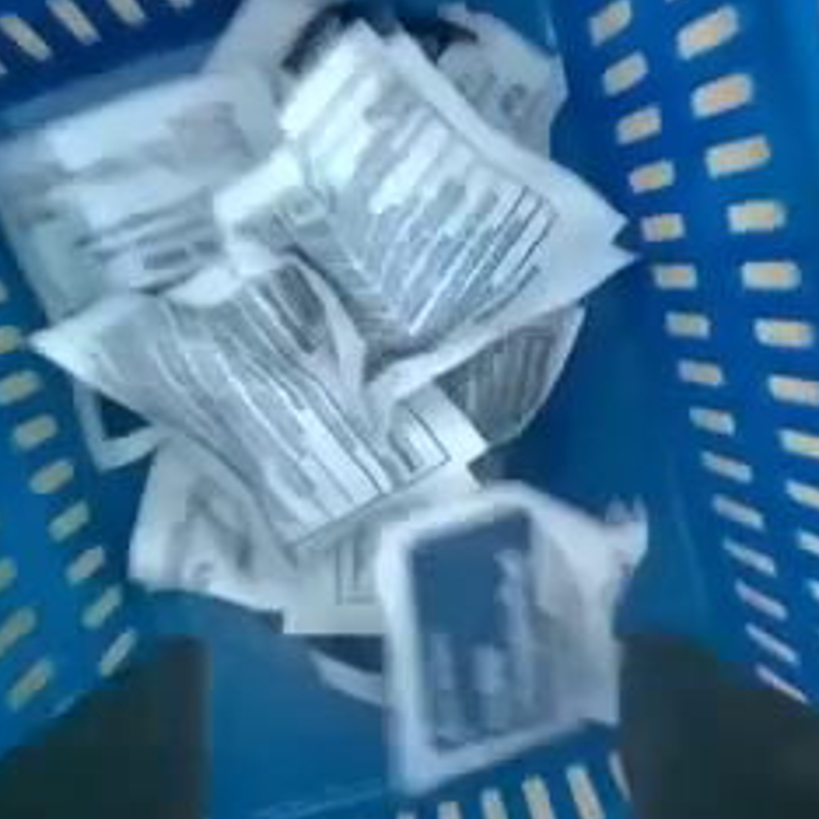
Q1. Tell me how wide the squarish white packet seen at 498,638 is. Answer in cm.
A1. Roughly 3.4 centimetres.

Q2. Give the depth of the squarish white packet seen at 498,638 relative to the camera. Answer in cm.
A2. Roughly 16.6 centimetres.

